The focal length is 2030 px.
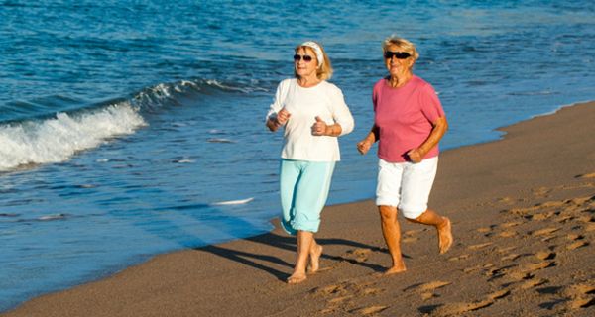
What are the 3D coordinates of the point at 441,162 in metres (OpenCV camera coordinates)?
(1.54, 0.05, 21.64)

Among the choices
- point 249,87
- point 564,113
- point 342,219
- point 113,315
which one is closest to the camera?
point 113,315

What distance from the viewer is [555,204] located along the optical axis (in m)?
15.9

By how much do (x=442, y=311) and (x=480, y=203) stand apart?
6.60 meters

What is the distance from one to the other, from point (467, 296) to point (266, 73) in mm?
31139

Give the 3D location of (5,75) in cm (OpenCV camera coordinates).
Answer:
(-551, -156, 3841)

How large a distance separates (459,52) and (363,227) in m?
32.5

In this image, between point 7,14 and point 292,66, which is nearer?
point 292,66

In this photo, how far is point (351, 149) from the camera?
23.9m

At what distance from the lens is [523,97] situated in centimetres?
3256

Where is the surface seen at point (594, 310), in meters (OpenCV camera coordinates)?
(1.42, 0.73, 9.73)

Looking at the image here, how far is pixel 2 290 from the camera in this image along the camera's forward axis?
13242mm

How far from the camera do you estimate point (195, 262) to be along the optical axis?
47.9ft

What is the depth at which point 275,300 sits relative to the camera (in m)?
12.2

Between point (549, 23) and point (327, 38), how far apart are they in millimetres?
11776

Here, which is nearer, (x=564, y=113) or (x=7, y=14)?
(x=564, y=113)

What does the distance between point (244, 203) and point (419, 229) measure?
11.2 ft

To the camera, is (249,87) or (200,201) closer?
(200,201)

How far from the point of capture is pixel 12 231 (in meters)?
16.7

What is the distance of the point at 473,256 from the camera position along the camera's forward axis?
1306 centimetres

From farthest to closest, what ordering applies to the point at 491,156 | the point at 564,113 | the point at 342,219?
the point at 564,113 > the point at 491,156 > the point at 342,219

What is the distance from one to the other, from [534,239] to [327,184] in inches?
59.3

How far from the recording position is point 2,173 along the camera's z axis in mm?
22750
